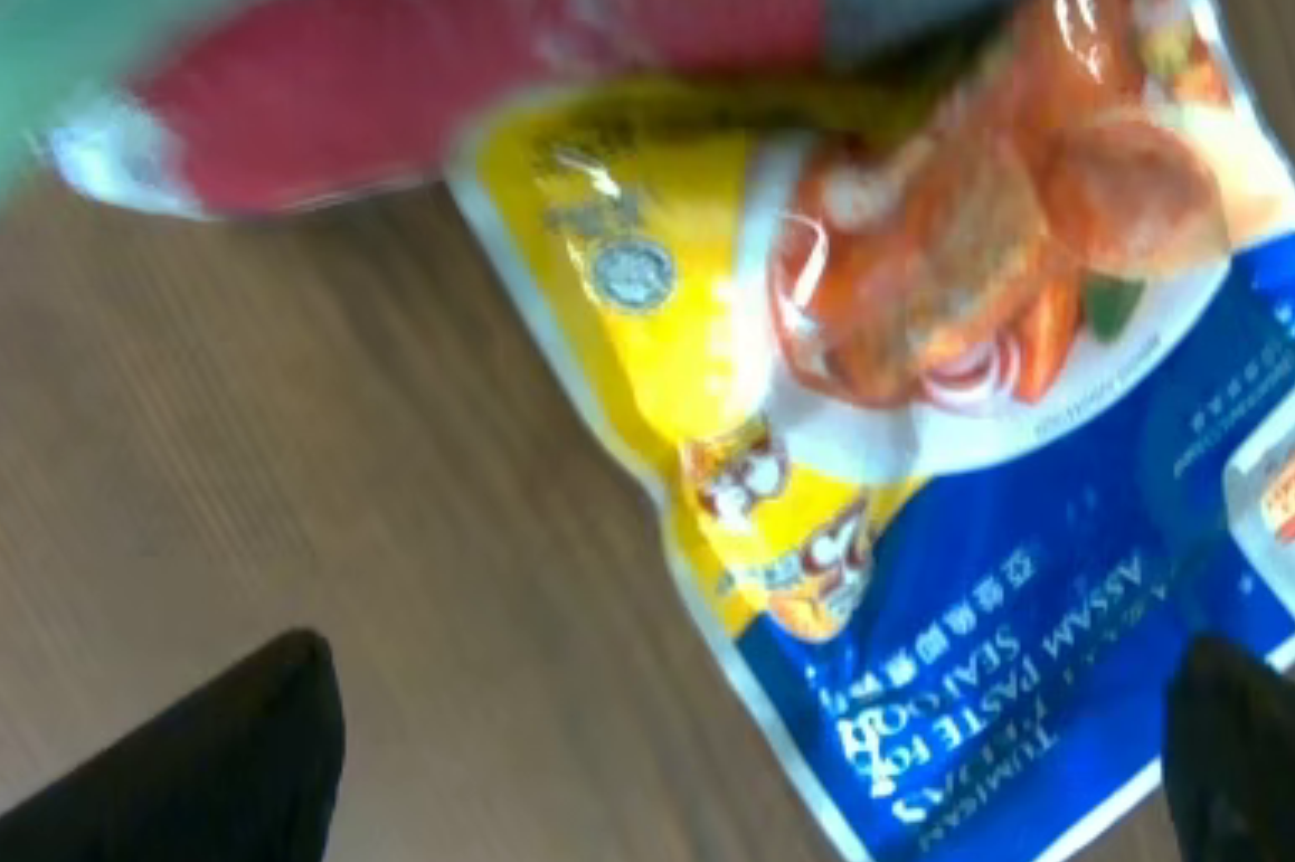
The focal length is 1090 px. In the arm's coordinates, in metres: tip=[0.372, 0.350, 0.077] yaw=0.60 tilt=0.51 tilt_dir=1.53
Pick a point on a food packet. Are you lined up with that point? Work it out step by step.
Food packet: at (1018, 417)
Going straight down, the gripper lands at: (569, 503)
Gap right in the picture ~ 0.070 m
Gap up in the picture ~ 0.014 m
Picture right, in the arm's axes = (cos(yaw), sin(yaw)) = (cos(0.60), sin(0.60)) = (0.825, 0.565)
Picture up, in the arm's axes = (-sin(yaw), cos(yaw)) = (-0.565, 0.825)
Move = gap right * picture right + gap up * picture up = 0.070 * (0.825, 0.565) + 0.014 * (-0.565, 0.825) = (0.050, 0.051) m
New position = tip + move = (0.372, 0.350) + (0.050, 0.051) = (0.422, 0.401) m
Distance to move = sqrt(0.050**2 + 0.051**2) = 0.071 m
Lined up (within 0.02 m)? 0.071 >= 0.02, so no
